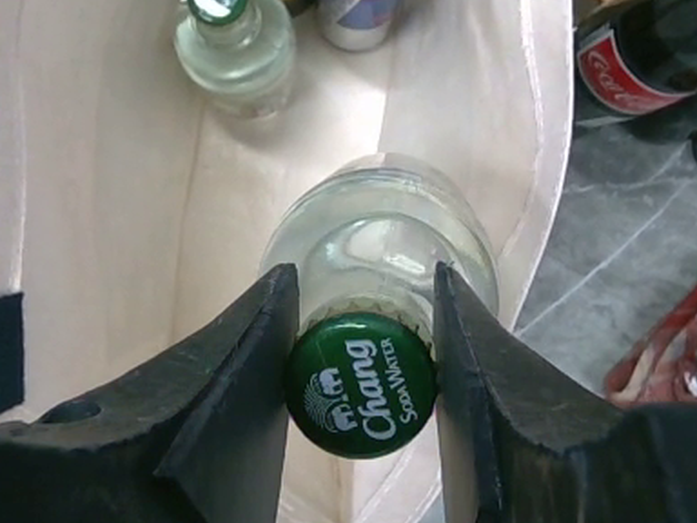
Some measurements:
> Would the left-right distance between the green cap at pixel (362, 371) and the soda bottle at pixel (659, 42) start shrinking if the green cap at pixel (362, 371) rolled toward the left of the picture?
no
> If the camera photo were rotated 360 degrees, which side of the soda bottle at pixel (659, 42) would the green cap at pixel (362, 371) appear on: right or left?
left
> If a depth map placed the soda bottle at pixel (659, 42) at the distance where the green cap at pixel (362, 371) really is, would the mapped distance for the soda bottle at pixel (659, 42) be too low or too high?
too low
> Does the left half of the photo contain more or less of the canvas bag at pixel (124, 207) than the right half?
more
